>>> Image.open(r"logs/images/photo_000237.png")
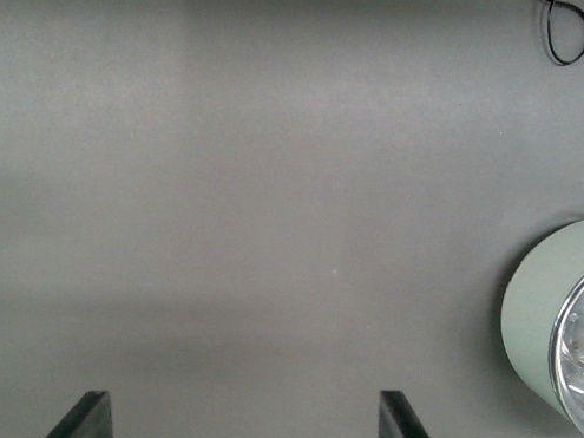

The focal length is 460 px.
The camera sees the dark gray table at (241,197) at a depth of 582 mm.
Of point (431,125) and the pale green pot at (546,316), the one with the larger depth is point (431,125).
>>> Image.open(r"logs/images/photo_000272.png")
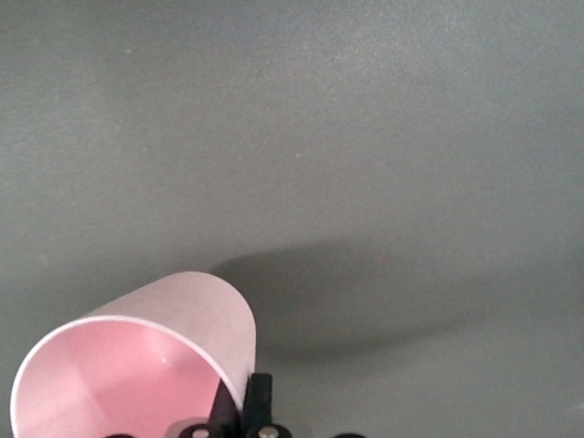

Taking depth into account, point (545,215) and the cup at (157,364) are 207 mm apart.
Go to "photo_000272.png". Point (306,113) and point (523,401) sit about 200 mm from each other.
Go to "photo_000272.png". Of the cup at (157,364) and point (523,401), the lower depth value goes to the cup at (157,364).
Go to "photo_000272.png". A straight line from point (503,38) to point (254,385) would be 197 mm long.
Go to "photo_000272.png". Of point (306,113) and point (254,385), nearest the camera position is point (254,385).
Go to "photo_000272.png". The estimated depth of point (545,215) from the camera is 241 mm.
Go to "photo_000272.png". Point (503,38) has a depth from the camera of 227 mm.
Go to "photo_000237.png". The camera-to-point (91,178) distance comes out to 578 mm.
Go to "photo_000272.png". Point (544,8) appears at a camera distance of 226 mm.
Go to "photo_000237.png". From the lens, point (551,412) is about 615 mm away.
